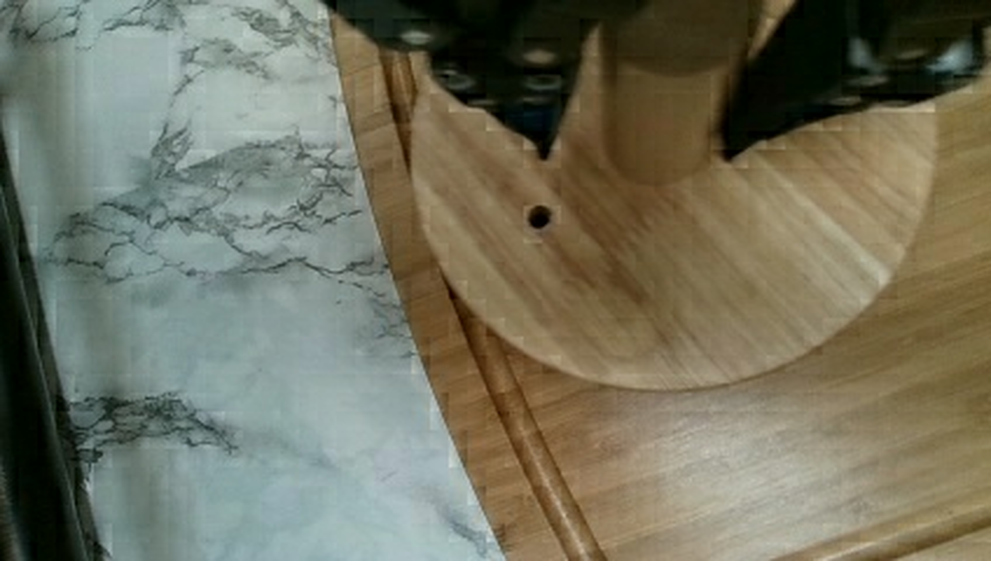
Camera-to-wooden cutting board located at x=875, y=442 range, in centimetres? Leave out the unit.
20.2
